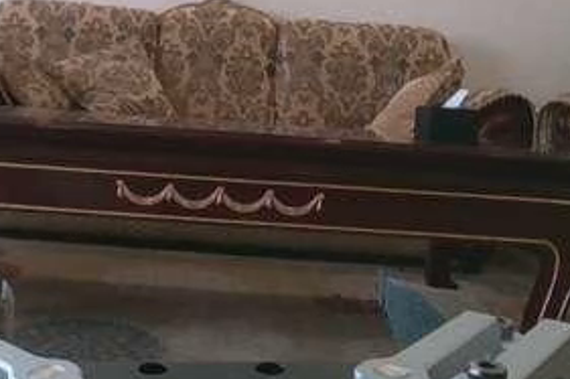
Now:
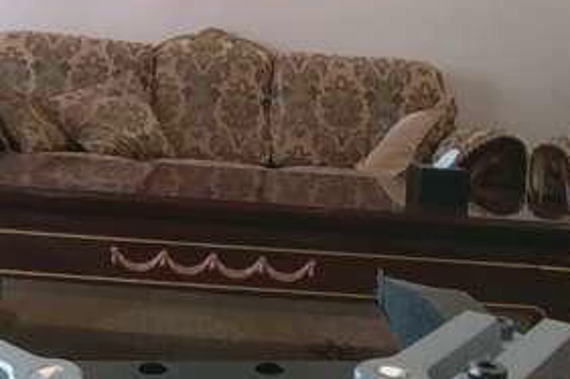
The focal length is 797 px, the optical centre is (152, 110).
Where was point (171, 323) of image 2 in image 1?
[176, 277]
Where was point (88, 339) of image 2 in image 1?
[93, 289]
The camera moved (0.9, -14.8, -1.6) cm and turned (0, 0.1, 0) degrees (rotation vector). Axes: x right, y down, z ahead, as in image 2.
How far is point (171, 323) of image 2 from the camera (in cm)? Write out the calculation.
Same point in image 1: (176, 277)
Lens distortion: small
Corrected for the turn = (176, 277) rotated by (0, -0.1, 0) degrees = (175, 277)
Parallax in y = 277 − 323 = -46 px
Pixels from centre = 277 − 110 = 167 px
Depth = (focal length × move down − pixels from centre × move ahead) / parallax = (797 × (-14.8) − 167 × (-1.6)) / (-46) = (-11795.6 − (-267.2)) / (-46) = -11528.4 / (-46) = 250.6 cm
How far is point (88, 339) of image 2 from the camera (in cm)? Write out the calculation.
Same point in image 1: (93, 289)
Lens distortion: small
Corrected for the turn = (93, 289) rotated by (0, -0.1, 0) degrees = (92, 289)
Parallax in y = 289 − 339 = -50 px
Pixels from centre = 289 − 110 = 179 px
Depth = (focal length × move down − pixels from centre × move ahead) / parallax = (797 × (-14.8) − 179 × (-1.6)) / (-50) = (-11795.6 − (-286.4)) / (-50) = -11509.2 / (-50) = 230.2 cm
